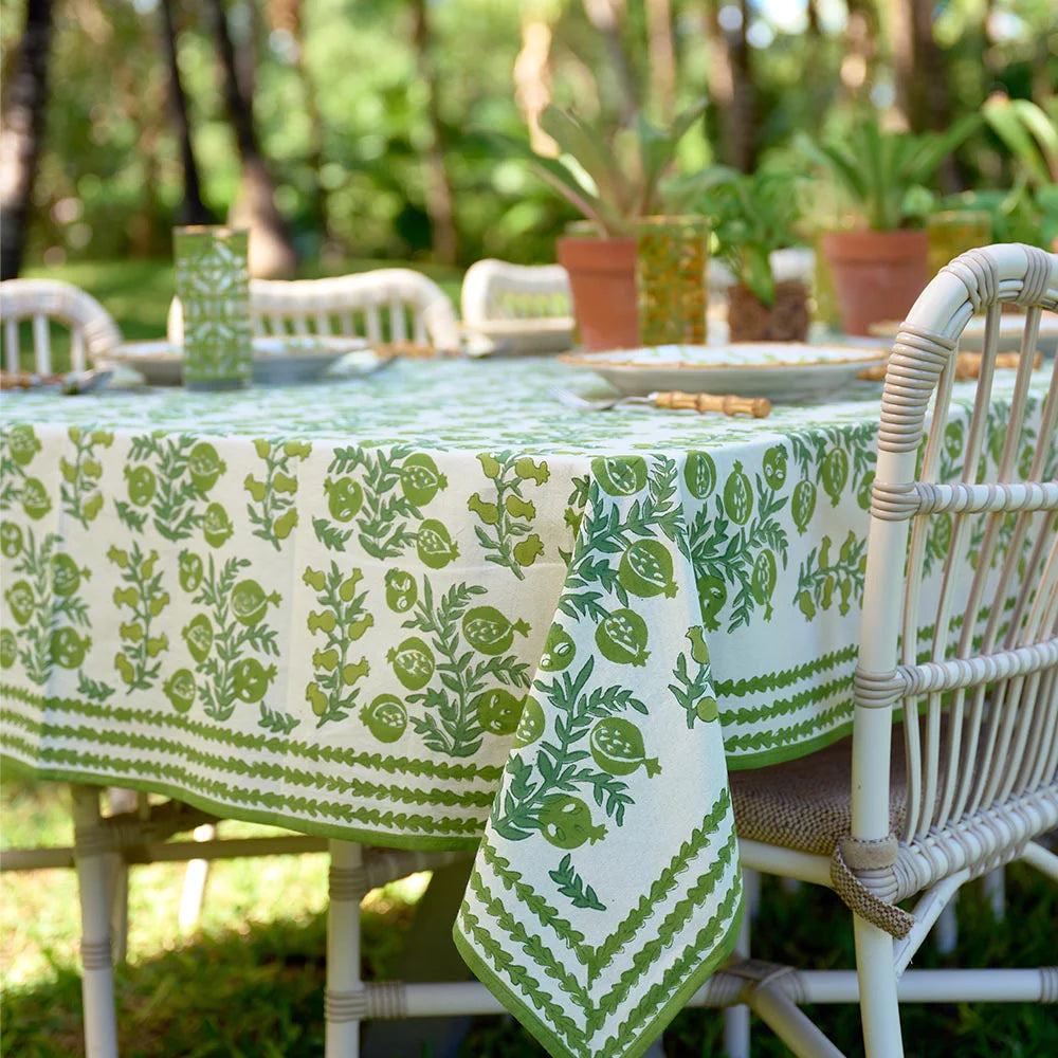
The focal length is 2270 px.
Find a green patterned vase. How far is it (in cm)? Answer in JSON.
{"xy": [214, 307], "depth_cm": 222.8}
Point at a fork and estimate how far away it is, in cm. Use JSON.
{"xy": [671, 401], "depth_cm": 197.2}
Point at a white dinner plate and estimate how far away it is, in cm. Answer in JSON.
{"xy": [732, 367], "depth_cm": 200.5}
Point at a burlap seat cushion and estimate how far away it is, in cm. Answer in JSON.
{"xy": [809, 798], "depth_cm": 186.6}
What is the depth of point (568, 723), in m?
1.657
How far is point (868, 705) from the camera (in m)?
1.764
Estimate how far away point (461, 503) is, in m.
1.714
